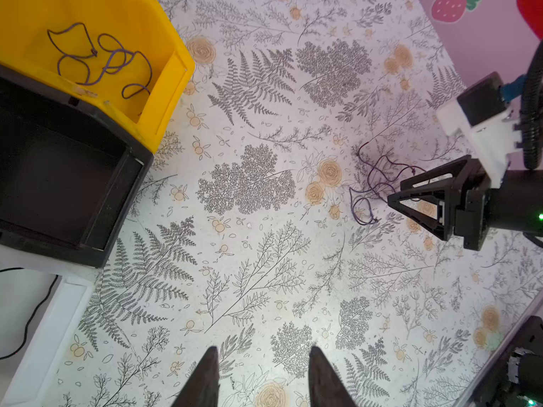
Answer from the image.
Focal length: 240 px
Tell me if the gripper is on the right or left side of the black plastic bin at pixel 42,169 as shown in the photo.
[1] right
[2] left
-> 1
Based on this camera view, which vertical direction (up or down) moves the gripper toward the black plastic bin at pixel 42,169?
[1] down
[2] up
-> 2
